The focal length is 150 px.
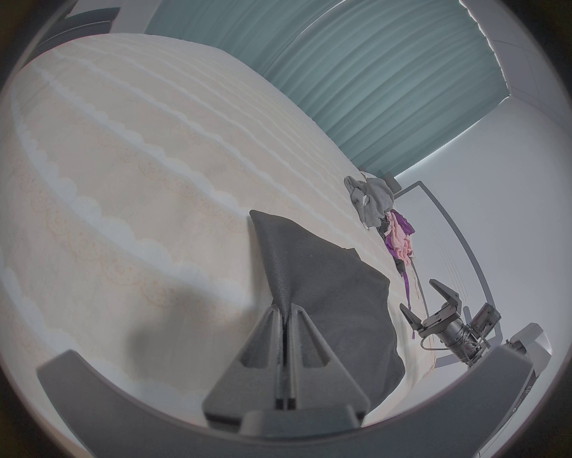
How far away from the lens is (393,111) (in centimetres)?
103.5

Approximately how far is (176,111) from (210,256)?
0.633 ft

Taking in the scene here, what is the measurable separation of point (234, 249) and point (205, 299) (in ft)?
0.149

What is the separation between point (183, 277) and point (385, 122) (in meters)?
1.812

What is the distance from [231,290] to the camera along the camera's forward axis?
0.105m

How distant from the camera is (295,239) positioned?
15.4 centimetres

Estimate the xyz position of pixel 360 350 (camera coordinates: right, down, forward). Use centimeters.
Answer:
(9.1, 14.8, 14.7)

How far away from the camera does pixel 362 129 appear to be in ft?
4.102

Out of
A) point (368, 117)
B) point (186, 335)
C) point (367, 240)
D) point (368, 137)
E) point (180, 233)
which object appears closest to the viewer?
point (186, 335)

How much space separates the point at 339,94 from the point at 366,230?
4.487 feet

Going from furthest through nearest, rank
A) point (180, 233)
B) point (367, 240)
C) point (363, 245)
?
point (367, 240) → point (363, 245) → point (180, 233)

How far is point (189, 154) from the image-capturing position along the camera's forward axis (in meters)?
0.132

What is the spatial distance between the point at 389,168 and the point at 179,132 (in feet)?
6.495

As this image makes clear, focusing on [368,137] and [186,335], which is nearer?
[186,335]

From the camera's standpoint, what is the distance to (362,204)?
431 millimetres

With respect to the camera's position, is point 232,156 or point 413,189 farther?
point 413,189

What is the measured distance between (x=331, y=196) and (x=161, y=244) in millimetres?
325

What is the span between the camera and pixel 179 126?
137mm

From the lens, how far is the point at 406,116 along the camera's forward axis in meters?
1.029

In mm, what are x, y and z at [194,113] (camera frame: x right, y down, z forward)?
(-126, -160, 163)

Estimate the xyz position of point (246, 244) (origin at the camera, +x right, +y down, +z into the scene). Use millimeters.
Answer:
(-34, 13, 133)

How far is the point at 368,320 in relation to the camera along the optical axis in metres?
0.184
